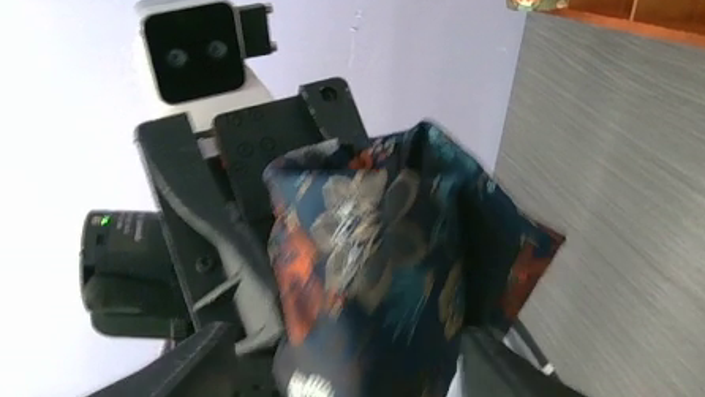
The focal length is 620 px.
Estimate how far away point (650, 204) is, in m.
0.437
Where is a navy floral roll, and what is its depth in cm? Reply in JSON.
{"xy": [402, 249], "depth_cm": 14.5}
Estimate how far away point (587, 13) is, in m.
0.425
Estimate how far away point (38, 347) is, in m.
0.757
